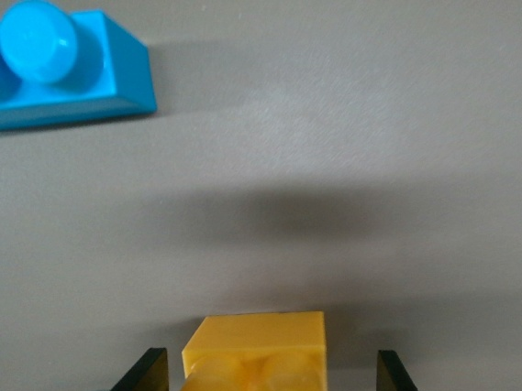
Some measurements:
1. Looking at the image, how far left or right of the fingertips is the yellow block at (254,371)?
8 mm to the left
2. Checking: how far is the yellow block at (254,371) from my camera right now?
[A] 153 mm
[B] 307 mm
A
